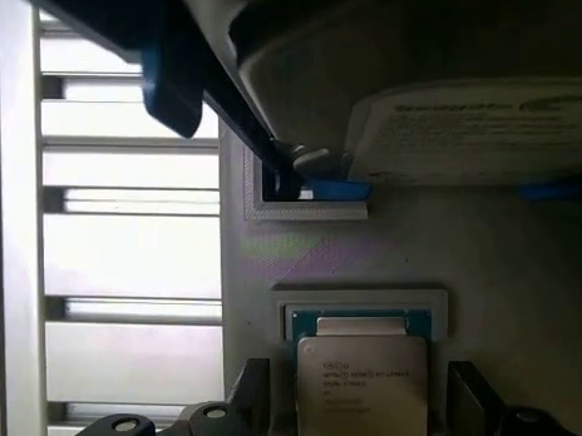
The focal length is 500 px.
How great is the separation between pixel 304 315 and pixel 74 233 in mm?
90

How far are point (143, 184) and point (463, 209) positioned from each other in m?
0.11

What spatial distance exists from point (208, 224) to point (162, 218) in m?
0.02

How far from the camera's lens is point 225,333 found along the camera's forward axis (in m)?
0.17

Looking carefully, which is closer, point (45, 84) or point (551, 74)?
point (551, 74)

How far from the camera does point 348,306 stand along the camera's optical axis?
15.9 cm

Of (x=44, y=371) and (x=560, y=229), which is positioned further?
(x=44, y=371)

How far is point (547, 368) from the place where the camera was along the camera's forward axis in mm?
163

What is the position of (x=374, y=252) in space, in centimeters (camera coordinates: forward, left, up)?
(16.6, -2.8, -1.2)

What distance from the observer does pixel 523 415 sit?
10.1 centimetres

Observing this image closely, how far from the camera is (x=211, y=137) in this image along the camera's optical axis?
177mm

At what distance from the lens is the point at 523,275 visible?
16.2 cm

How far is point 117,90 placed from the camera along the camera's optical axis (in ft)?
0.59

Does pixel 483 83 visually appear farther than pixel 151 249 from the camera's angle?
No

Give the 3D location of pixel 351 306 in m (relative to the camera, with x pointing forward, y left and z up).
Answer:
(0.159, -0.020, -0.029)

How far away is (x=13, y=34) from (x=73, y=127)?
3.9 cm

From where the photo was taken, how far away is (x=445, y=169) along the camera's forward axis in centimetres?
11.2
